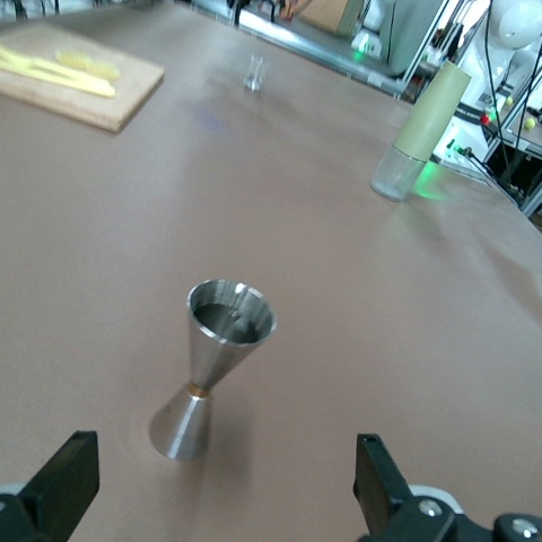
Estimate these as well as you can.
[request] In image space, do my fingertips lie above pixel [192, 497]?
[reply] Yes
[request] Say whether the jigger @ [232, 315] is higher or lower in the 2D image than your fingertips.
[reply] Higher
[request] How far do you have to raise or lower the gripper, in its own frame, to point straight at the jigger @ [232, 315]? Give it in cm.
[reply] Up: 3.2 centimeters
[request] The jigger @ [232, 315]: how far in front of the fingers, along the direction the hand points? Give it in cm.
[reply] 8.6 centimeters
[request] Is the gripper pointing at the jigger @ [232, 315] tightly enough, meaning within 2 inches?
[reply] Yes
